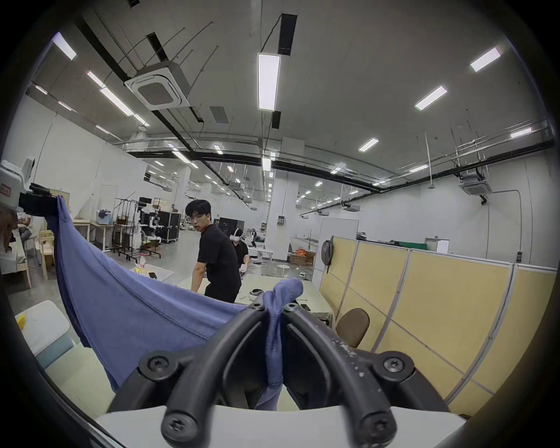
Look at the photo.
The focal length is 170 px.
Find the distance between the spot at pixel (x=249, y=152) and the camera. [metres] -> Its depth is about 5.787 metres.
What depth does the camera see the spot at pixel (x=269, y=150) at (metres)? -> 5.767 metres, roughly.
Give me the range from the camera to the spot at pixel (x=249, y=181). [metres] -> It's 7.249 metres away.
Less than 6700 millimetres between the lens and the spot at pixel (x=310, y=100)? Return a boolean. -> true
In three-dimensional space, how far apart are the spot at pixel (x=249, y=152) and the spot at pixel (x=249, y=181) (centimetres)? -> Roughly 168.0 centimetres.
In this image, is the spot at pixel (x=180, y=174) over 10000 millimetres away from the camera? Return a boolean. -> false
